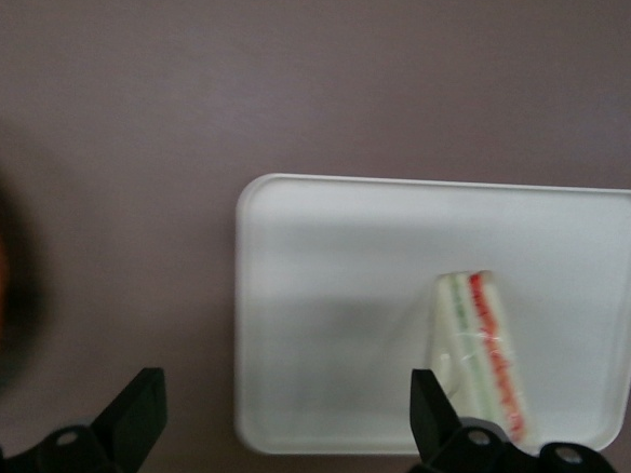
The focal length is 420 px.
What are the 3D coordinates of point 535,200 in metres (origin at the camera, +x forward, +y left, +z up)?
(0.373, -0.198, 0.033)

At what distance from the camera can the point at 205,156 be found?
0.358 metres

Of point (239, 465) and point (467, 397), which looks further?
point (239, 465)

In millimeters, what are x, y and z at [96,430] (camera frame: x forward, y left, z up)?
(113, 59, -52)

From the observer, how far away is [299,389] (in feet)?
1.299

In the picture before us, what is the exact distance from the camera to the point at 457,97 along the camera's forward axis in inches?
13.99

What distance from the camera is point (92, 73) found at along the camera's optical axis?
34.3cm

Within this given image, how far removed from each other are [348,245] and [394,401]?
161 millimetres

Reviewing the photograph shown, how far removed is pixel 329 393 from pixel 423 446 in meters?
0.285

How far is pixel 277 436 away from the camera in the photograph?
0.403 metres

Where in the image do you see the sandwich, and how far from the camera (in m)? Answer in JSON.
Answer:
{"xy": [480, 347], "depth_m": 0.326}

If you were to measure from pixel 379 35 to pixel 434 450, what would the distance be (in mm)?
324

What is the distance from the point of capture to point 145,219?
365 mm

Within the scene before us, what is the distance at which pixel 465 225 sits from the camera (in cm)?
37.4

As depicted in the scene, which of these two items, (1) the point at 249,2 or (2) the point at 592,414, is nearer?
(1) the point at 249,2

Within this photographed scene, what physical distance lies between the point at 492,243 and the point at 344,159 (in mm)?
155

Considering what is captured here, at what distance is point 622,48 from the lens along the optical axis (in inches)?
13.88

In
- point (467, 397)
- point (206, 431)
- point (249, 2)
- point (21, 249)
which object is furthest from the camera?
point (206, 431)
